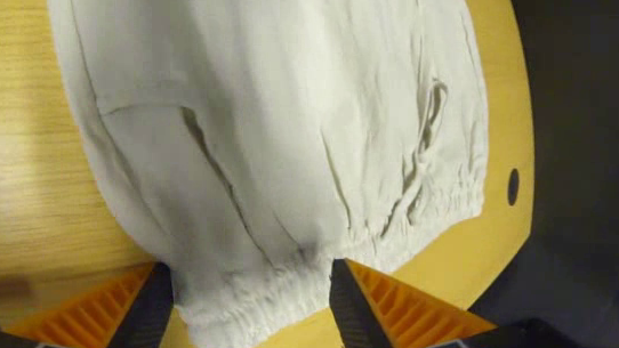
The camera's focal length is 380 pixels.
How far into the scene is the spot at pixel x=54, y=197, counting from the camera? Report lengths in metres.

0.112 m

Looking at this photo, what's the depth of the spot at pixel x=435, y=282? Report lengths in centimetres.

30.3 cm

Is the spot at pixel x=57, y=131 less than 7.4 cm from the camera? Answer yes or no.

No

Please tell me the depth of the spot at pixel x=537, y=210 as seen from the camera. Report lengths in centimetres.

63.2 cm

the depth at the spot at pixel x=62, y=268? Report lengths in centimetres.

11.5 cm

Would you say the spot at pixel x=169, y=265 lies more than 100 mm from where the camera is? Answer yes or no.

Yes

